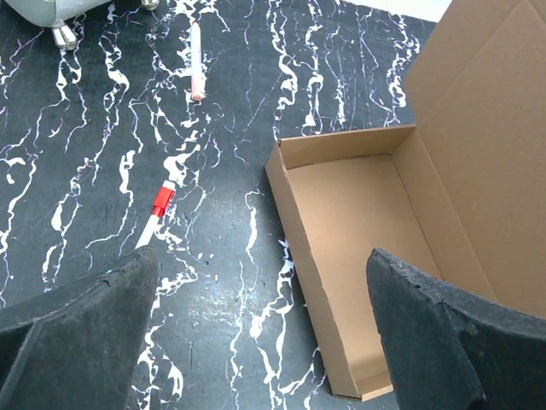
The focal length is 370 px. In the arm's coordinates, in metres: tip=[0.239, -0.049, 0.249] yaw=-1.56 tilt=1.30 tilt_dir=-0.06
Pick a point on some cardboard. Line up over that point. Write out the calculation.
Cardboard: at (488, 192)
Where the gripper would land: (205, 322)
Offset right in the picture ≈ 0.249 m
Offset up in the picture ≈ 0.110 m
Picture right, in the arm's axes = (cos(yaw), sin(yaw)) = (cos(-1.56), sin(-1.56)) = (0.011, -1.000)
Picture up, in the arm's axes = (-sin(yaw), cos(yaw)) = (1.000, 0.011)
Move = offset right × picture right + offset up × picture up = 0.249 × (0.011, -1.000) + 0.110 × (1.000, 0.011) = (0.113, -0.248) m
New position = tip + move = (0.239, -0.049) + (0.113, -0.248) = (0.352, -0.297) m
Length of the move = √(0.113² + (-0.248)²) = 0.273 m
Lined up to begin with (within 0.02 m)? 0.273 ≥ 0.02, so no
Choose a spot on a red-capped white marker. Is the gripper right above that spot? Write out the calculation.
Red-capped white marker: at (166, 191)
Where the gripper would land: (205, 322)
Offset right in the picture ≈ -0.050 m
Offset up in the picture ≈ 0.130 m
Picture right, in the arm's axes = (cos(yaw), sin(yaw)) = (cos(-1.56), sin(-1.56)) = (0.011, -1.000)
Picture up, in the arm's axes = (-sin(yaw), cos(yaw)) = (1.000, 0.011)
Move = offset right × picture right + offset up × picture up = -0.050 × (0.011, -1.000) + 0.130 × (1.000, 0.011) = (0.129, 0.051) m
New position = tip + move = (0.239, -0.049) + (0.129, 0.051) = (0.368, 0.002) m
Length of the move = √(0.129² + 0.051²) = 0.139 m
Lined up (within 0.02 m)? 0.139 ≥ 0.02, so no
